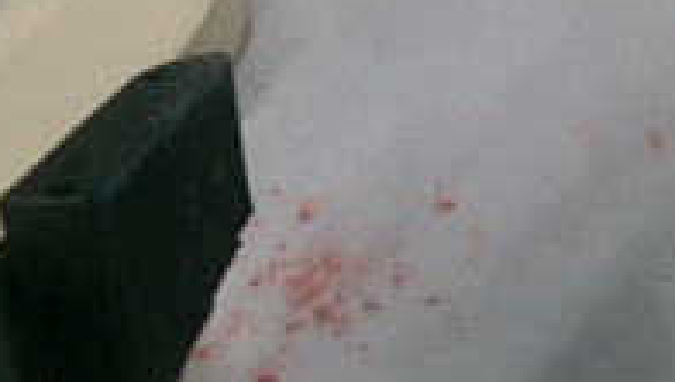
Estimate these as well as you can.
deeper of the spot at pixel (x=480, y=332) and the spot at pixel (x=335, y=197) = The spot at pixel (x=335, y=197).
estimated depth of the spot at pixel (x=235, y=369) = 16.3 centimetres.
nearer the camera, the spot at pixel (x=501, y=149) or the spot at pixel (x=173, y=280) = The spot at pixel (x=173, y=280).
